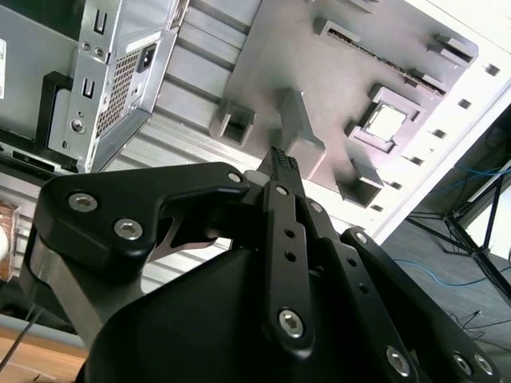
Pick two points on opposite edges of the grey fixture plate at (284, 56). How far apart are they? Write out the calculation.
Real size ≈ 21.6 cm
Opposite edges: (246, 42), (425, 120)
Size in the image = √((425 − 246)² + (120 − 42)²) = 195 px
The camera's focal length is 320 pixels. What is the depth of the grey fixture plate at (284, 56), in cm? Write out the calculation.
Depth = focal length × real size / size in the image = 320 × 21.6 / 195 = 35.4 cm
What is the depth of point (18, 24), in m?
0.175
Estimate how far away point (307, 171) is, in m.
0.234
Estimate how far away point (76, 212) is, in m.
0.071
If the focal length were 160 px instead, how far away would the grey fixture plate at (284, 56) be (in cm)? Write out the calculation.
Depth = focal length × real size / size in the image = 160 × 21.6 / 195 = 17.7 cm
